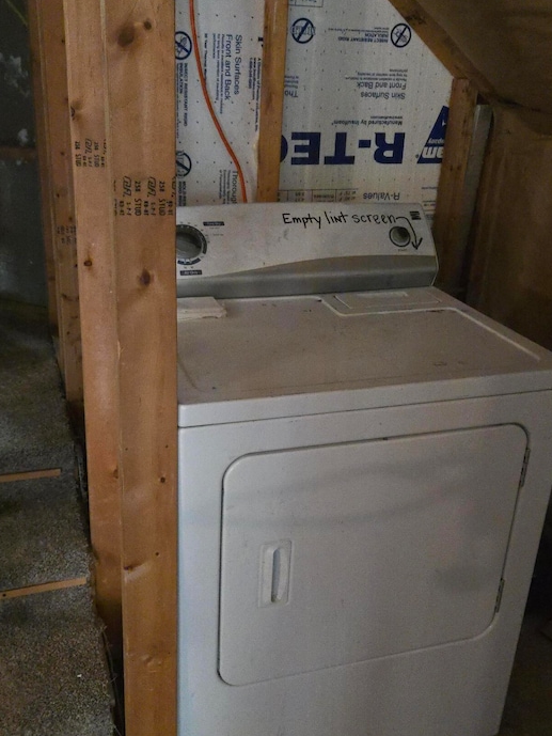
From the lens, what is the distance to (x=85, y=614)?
1609 mm

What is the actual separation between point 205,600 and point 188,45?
4.71 ft

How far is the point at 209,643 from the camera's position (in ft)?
4.35

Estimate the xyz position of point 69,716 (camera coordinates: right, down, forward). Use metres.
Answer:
(-0.41, 0.69, 1.38)

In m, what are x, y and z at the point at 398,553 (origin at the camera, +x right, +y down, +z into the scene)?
(0.24, 0.37, 1.40)

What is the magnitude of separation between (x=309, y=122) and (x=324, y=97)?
0.08 meters

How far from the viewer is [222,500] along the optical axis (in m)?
1.23

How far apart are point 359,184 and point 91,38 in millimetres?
1149

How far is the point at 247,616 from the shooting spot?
1.33 metres

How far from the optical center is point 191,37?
6.24ft

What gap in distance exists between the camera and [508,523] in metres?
1.48

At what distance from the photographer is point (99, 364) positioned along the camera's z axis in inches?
55.3

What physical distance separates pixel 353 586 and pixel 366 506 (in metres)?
0.18

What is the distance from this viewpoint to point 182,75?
1921 mm

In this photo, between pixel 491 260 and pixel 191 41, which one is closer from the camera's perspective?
pixel 191 41

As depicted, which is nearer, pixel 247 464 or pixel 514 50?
pixel 247 464

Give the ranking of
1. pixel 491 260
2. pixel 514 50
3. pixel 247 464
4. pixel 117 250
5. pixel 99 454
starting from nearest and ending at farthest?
pixel 117 250, pixel 247 464, pixel 99 454, pixel 514 50, pixel 491 260

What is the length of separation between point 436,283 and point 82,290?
1.43m

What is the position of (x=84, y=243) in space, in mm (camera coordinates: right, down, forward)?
(-357, -233, 1315)

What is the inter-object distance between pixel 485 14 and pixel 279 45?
537mm

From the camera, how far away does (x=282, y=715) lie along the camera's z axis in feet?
4.81

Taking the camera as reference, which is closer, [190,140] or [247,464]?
[247,464]

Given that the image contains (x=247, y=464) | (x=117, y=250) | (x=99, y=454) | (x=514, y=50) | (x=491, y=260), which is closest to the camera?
(x=117, y=250)
